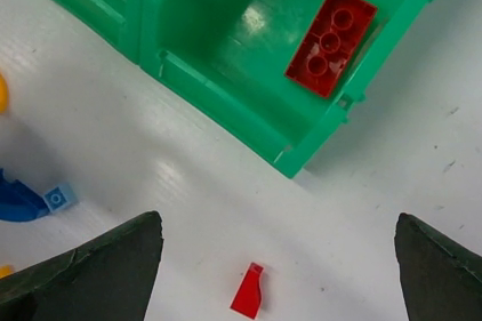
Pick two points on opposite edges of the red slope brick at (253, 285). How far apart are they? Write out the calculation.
Real span: about 3.6 cm
Edge pixels: (242, 314), (262, 265)
Span in the image = sqrt((262 - 242)^2 + (314 - 265)^2) = 53 px
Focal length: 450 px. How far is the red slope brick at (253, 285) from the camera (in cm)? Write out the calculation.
Distance = focal length * real span / span in the image = 450 * 3.6 / 53 = 30.6 cm
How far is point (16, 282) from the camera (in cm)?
8.8
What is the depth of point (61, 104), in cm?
32.1
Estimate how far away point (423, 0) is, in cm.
22.2
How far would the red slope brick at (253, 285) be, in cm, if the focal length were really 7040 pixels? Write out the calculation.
Distance = focal length * real span / span in the image = 7040 * 3.6 / 53 = 478.2 cm
